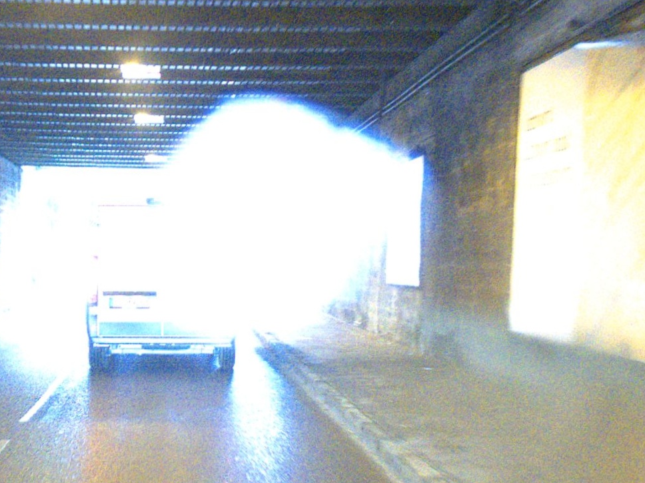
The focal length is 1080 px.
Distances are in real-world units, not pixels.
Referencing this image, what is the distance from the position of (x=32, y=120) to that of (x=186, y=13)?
11035 millimetres

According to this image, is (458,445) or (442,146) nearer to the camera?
(458,445)

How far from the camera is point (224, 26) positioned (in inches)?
590

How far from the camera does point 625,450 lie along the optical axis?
25.2ft

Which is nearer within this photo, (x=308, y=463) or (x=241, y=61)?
(x=308, y=463)

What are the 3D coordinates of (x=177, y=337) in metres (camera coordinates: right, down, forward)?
(-1.82, 1.16, 13.45)

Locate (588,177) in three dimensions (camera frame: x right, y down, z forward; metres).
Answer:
(2.27, -0.52, 9.55)

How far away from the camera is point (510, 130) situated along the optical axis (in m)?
11.9

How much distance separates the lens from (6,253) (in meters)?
31.2

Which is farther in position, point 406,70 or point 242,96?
point 242,96

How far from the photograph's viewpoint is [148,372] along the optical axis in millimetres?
13485

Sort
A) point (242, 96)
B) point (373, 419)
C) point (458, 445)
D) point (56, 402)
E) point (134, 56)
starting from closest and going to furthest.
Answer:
point (458, 445)
point (373, 419)
point (56, 402)
point (134, 56)
point (242, 96)

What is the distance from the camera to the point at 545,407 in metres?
9.73

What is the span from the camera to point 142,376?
13.3 metres

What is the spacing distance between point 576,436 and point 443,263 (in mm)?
6687

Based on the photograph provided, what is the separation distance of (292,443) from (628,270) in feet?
9.68

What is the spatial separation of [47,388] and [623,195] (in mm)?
6511

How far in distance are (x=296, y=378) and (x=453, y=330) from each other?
2237 millimetres

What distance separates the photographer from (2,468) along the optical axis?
7.40 meters

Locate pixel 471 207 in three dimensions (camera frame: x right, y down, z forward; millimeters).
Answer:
(1811, -388, 13456)

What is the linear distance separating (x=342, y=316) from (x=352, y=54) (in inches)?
251

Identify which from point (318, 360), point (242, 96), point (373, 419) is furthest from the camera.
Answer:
point (242, 96)

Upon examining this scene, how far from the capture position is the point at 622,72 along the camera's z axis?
8940 millimetres
